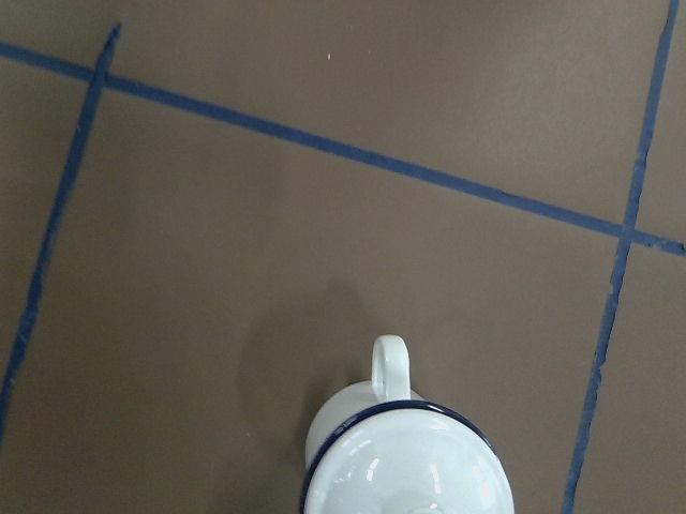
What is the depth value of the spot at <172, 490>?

0.322 metres

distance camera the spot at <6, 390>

0.314 metres

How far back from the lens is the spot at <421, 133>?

0.346 metres

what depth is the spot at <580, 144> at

0.355 metres

